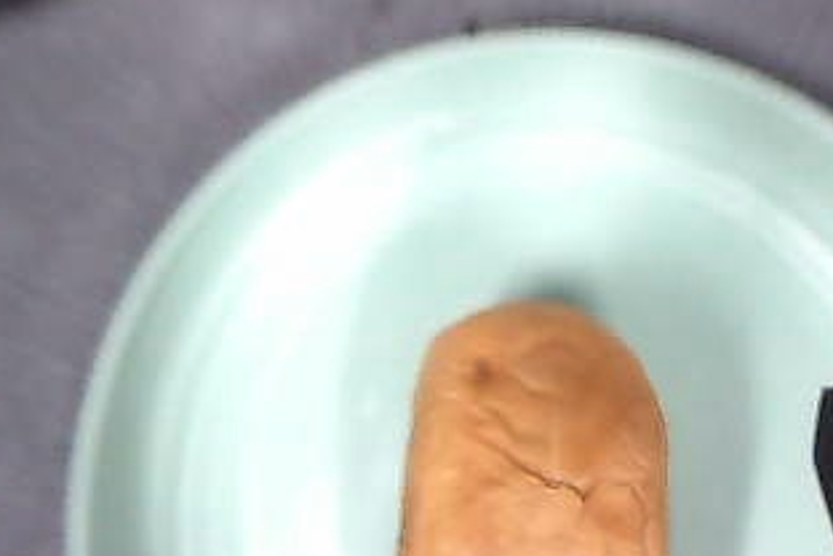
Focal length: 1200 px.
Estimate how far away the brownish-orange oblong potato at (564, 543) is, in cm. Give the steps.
Physical size ≈ 4.7 cm
Edge pixels: (401, 543), (666, 543)
Size in pixels = 666 − 401 = 265 px
Distance = focal length × physical size ÷ size in pixels = 1200 × 4.7 ÷ 265 = 21.3 cm
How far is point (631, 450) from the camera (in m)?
0.217
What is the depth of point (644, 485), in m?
0.216
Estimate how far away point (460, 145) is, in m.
0.276
